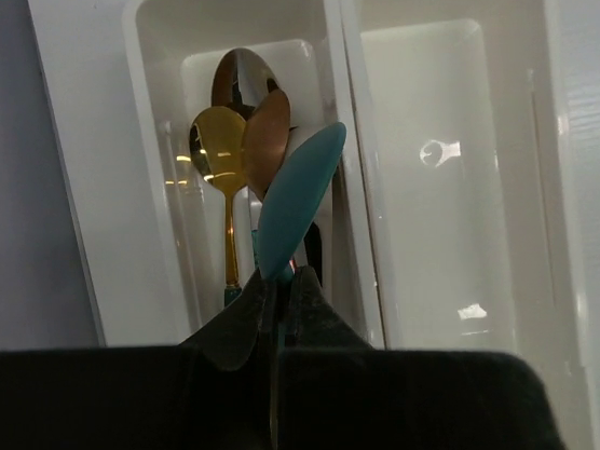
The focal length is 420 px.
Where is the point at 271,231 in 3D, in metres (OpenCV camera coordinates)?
(-0.008, 0.002, 0.121)

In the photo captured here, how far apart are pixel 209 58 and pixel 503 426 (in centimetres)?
25.0

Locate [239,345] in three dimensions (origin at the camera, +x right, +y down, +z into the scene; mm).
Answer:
(-11, 22, 77)

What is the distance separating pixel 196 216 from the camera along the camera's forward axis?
234 mm

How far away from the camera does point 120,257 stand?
0.257 m

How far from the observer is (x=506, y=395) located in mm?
31

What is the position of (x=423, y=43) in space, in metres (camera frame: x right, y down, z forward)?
(0.072, -0.106, 0.243)

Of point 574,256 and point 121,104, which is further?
point 121,104

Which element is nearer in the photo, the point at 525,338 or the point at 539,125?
the point at 539,125

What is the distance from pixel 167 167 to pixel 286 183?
0.098 metres

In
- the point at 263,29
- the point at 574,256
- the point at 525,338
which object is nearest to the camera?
the point at 574,256

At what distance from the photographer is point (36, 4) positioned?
0.248 m

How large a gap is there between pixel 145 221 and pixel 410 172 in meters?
0.162

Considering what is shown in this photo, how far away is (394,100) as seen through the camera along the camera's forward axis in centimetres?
24.6

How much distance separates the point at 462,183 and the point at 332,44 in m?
0.117

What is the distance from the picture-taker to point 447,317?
0.255m

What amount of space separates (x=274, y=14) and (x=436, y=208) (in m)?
0.141

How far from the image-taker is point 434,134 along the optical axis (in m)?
0.247

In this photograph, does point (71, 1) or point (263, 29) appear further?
point (71, 1)

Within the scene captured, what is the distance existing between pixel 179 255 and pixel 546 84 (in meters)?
0.189

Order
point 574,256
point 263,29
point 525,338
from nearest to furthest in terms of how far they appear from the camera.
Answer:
point 574,256 < point 263,29 < point 525,338

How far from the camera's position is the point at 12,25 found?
25.6cm

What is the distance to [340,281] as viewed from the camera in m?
0.234
